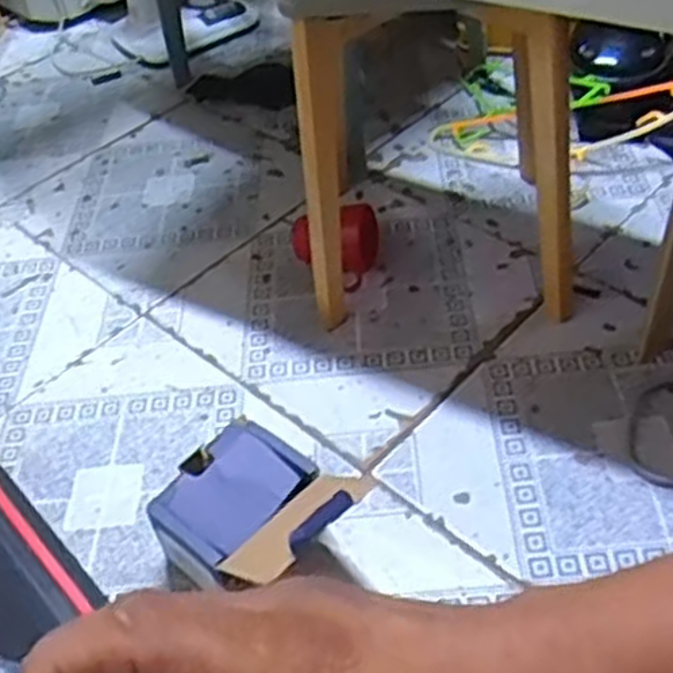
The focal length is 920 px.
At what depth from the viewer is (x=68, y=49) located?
185.1 centimetres

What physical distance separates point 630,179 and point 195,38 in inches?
36.36

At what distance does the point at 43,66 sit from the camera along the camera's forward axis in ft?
5.898

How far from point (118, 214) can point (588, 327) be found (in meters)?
0.722

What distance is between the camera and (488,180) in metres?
1.349

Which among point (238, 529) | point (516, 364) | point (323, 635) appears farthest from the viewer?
point (516, 364)

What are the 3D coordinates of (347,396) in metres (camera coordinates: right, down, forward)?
(0.013, 0.068, 1.073)

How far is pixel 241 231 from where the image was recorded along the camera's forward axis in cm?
132.2

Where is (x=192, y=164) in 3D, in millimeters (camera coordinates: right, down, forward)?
(-234, -280, 1463)

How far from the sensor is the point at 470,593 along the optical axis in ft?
2.947

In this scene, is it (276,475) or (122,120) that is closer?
(276,475)

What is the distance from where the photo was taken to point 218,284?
4.085 feet

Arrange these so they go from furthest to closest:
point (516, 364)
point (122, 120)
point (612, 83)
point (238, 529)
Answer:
point (122, 120)
point (612, 83)
point (516, 364)
point (238, 529)

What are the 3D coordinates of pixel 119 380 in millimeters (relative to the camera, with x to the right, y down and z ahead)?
(-268, 52, 1147)

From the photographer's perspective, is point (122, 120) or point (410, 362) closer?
point (410, 362)

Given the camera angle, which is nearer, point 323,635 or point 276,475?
point 323,635

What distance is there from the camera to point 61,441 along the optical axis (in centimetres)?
108.8

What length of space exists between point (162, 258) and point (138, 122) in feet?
1.345

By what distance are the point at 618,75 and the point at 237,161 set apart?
0.610 m

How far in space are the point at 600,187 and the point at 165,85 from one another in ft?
2.717

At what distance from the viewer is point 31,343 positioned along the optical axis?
3.969ft

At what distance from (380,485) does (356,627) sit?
28.18 inches

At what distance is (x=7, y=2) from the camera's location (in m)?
1.902
